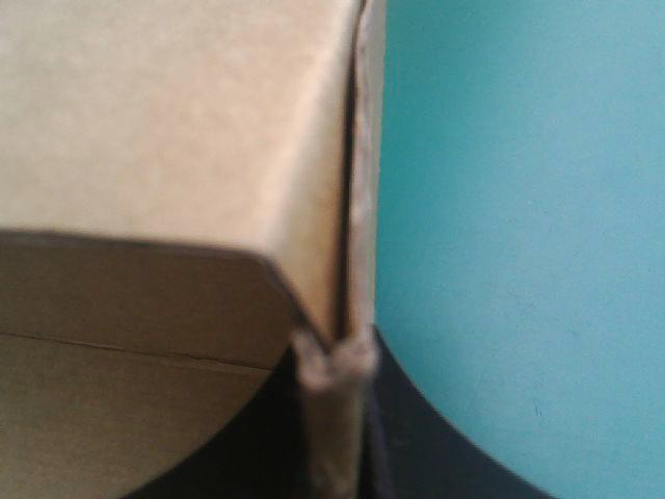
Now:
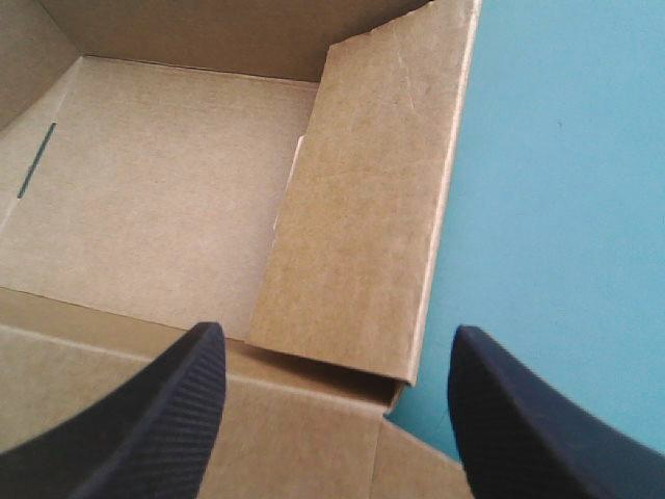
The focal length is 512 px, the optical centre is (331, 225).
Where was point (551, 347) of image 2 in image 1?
out of view
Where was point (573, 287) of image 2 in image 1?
out of view
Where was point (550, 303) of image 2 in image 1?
out of view
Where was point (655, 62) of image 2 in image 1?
out of view
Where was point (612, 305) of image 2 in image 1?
out of view
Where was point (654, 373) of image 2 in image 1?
out of view
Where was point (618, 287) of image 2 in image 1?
out of view
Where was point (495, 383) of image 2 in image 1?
on the gripper
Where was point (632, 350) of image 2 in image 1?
out of view
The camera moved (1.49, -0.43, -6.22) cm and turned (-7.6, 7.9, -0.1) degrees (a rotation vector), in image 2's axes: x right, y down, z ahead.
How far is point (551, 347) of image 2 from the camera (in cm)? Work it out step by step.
Match in image 1: out of view, so can't triangulate
Estimated depth ≈ 28.3 cm
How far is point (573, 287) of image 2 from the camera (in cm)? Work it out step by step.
Match in image 1: out of view, so can't triangulate
Estimated depth ≈ 29.3 cm
